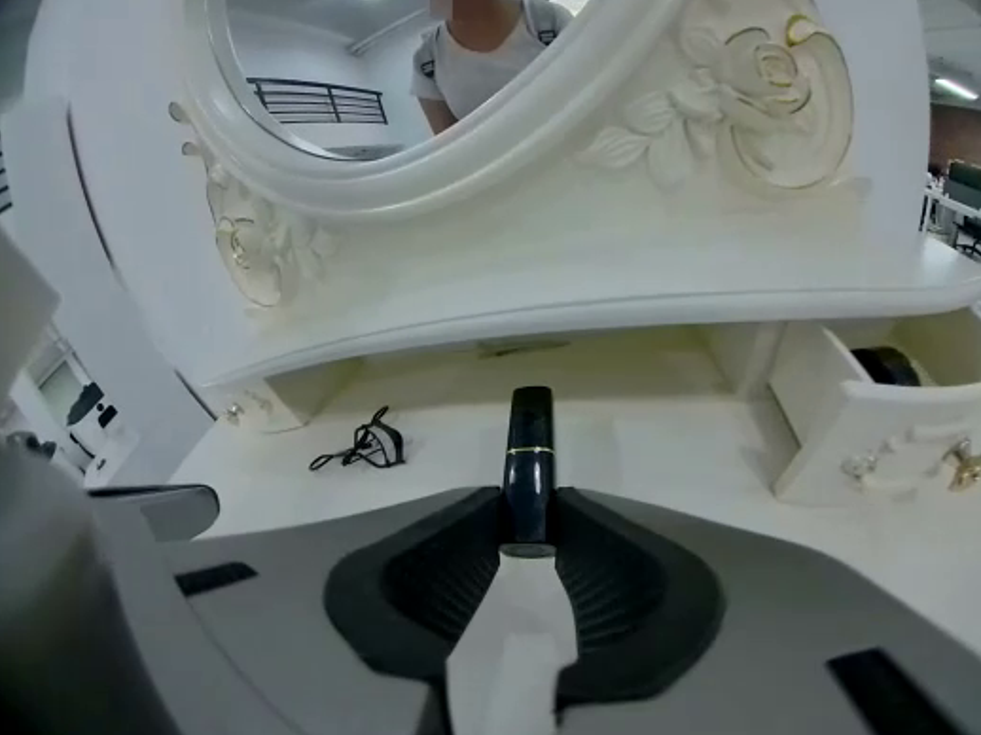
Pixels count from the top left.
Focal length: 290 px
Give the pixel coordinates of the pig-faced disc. no pig-faced disc in view
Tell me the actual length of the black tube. around 0.069 m
